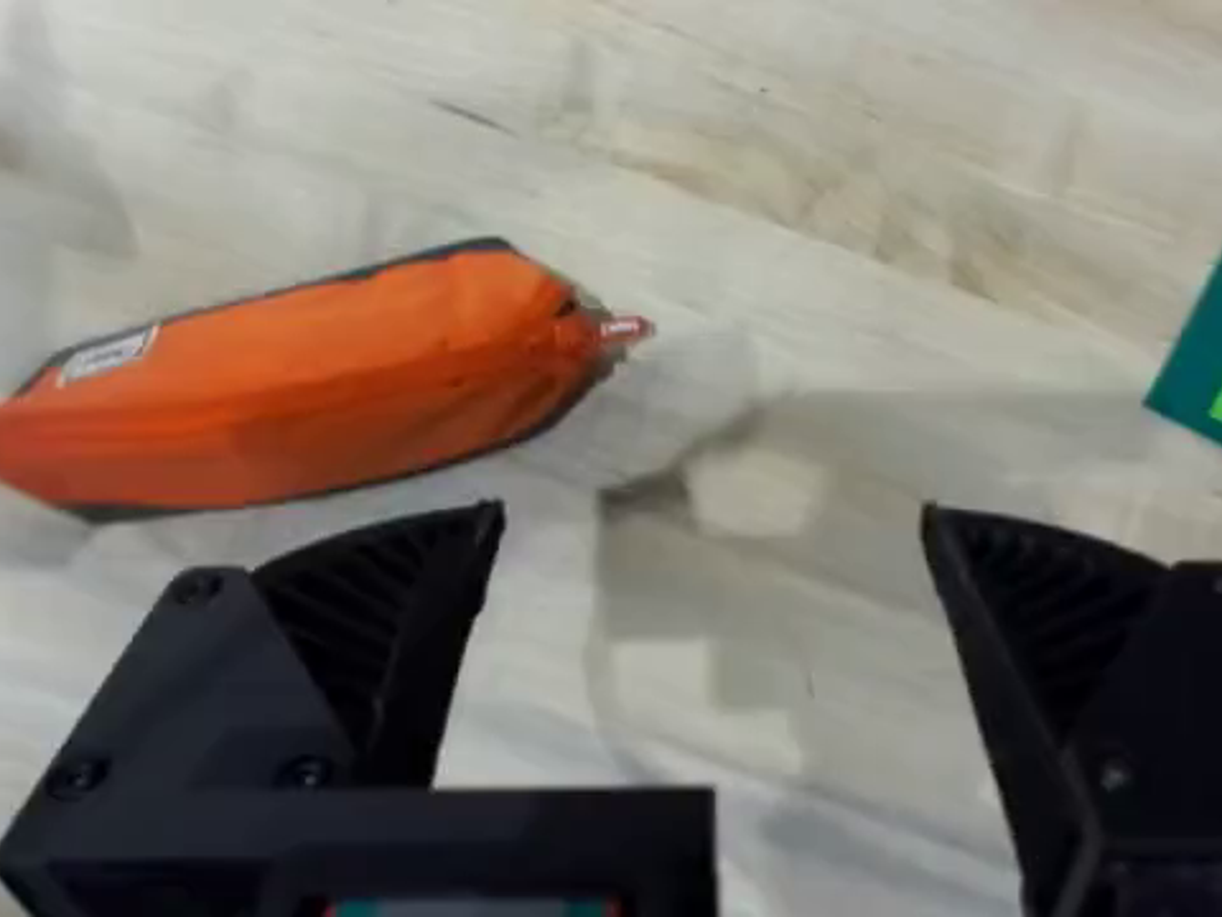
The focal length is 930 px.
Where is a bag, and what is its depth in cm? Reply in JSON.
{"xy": [339, 383], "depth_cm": 31.6}
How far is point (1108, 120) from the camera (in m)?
0.391
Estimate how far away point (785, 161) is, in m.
0.394
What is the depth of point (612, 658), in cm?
40.0
